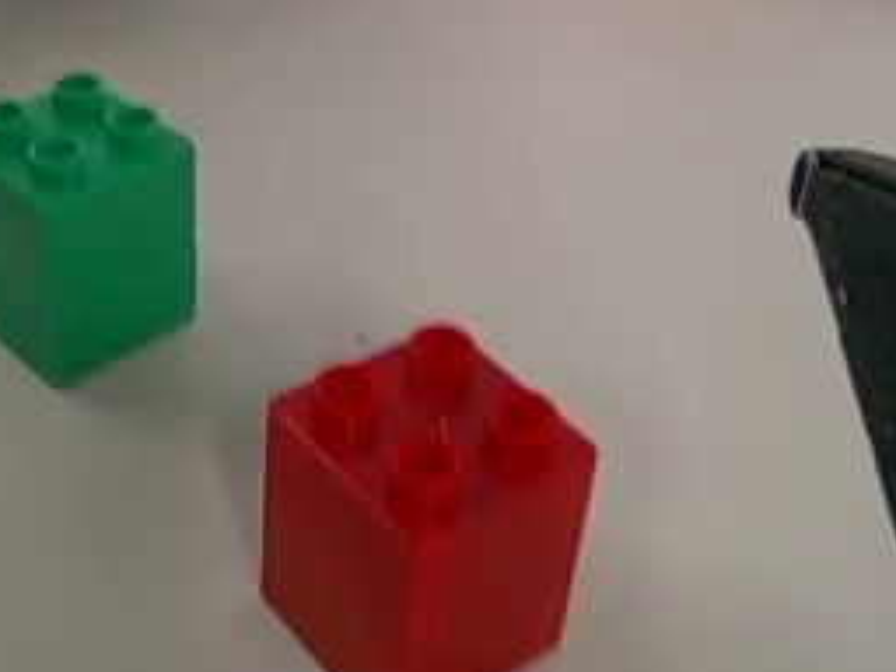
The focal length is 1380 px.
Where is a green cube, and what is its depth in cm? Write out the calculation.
Location: (78, 222)
Edges: (64, 79), (87, 375)
Apparent size = √((87 - 64)² + (375 - 79)²) = 297 px
Physical size ≈ 5.2 cm
Depth = focal length × physical size / apparent size = 1380 × 5.2 / 297 = 24.2 cm
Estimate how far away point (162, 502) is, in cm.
21.5
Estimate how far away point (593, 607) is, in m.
0.197
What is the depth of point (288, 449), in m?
0.179
